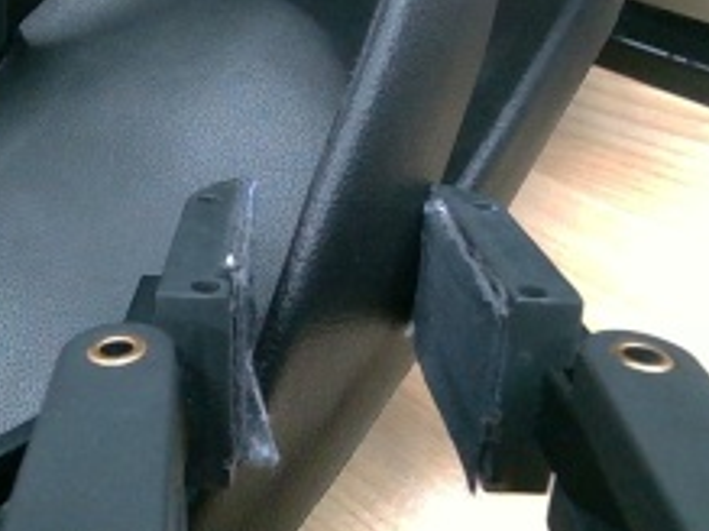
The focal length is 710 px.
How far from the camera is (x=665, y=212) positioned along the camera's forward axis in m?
0.22

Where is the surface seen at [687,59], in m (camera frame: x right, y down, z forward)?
(0.111, -0.070, 0.244)

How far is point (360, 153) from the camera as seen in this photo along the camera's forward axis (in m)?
0.09

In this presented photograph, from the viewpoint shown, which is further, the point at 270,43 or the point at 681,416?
the point at 270,43

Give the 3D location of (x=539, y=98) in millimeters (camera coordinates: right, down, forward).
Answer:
(31, -29, 122)

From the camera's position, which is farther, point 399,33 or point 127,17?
point 127,17

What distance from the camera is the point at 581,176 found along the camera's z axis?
225 mm

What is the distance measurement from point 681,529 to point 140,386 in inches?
1.67

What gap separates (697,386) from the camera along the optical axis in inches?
2.65

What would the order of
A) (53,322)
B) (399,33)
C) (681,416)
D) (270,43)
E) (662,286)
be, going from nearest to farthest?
(681,416) → (399,33) → (53,322) → (270,43) → (662,286)

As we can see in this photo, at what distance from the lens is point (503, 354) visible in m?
0.07

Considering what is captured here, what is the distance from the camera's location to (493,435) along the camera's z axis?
76mm

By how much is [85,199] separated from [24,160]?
0.02 metres

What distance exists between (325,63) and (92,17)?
56mm

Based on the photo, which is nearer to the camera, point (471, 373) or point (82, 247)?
point (471, 373)

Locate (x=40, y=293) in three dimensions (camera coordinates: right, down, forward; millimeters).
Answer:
(-55, 5, 118)

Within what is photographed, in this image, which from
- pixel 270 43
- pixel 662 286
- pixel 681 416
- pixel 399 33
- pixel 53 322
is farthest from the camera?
pixel 662 286

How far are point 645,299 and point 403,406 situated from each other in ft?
0.24

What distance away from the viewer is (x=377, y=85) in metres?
0.09

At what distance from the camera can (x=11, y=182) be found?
0.427ft

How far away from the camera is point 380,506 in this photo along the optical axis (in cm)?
16.0

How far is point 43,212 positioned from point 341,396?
7.1 cm
